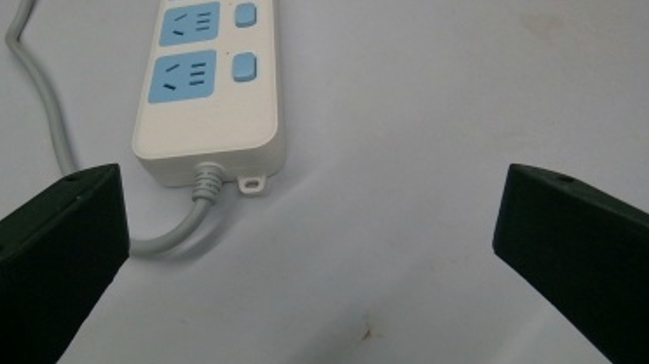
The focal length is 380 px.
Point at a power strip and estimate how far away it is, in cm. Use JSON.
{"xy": [210, 121], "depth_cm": 17.8}
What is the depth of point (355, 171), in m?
0.19
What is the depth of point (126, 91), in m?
0.24
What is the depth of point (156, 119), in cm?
18.3
